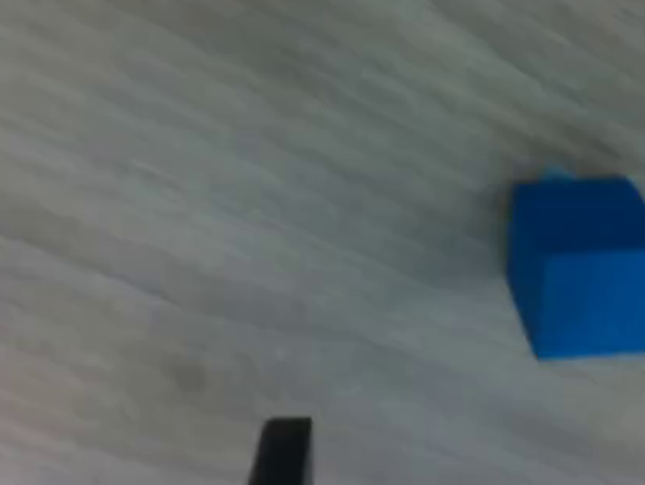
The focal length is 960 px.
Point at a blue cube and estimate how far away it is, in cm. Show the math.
Pixel: (592, 254)
Edge pixels: (590, 180), (590, 355)
Size in pixels = 355 - 180 = 175 px
Real size: about 3.5 cm
Depth = focal length * real size / size in pixels = 960 * 3.5 / 175 = 19.2 cm
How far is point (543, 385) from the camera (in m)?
0.228
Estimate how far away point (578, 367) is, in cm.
22.7
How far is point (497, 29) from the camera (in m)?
0.183
